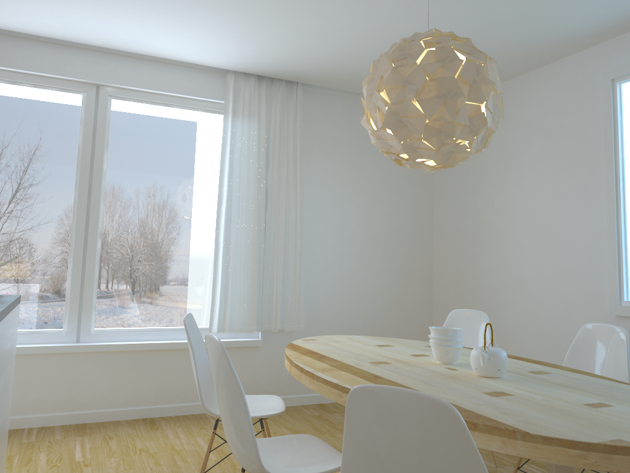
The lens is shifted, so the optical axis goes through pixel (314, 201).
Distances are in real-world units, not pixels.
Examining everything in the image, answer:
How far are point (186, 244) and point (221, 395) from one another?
2604 mm

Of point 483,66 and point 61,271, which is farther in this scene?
point 61,271

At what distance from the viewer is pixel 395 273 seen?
501 cm

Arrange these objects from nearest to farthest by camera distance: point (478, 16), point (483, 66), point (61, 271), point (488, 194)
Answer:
1. point (483, 66)
2. point (478, 16)
3. point (61, 271)
4. point (488, 194)

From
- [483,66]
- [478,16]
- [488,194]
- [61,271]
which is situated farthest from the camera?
[488,194]

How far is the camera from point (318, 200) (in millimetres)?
4746

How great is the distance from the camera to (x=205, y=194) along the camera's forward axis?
4433 mm

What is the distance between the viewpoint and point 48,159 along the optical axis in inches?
157

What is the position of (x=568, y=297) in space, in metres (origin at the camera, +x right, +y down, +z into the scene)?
(1.76, 0.66, 3.78)

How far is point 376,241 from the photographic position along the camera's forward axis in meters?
4.95

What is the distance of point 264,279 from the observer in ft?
14.4

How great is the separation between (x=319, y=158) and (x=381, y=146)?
2.37 metres

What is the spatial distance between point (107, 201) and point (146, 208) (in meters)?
0.28

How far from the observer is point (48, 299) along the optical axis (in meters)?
3.89

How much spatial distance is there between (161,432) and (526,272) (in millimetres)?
2872

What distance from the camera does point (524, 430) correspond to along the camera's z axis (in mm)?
1463

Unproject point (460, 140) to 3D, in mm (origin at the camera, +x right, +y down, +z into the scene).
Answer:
(615, -259, 2300)

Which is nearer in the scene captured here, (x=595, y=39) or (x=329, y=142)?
(x=595, y=39)

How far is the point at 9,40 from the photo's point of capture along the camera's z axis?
386cm

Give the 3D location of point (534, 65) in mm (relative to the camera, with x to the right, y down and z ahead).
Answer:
(1662, -1033, 4125)

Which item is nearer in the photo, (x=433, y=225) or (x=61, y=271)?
(x=61, y=271)

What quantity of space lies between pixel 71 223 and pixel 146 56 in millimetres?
1393

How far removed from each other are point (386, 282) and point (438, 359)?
2498 mm
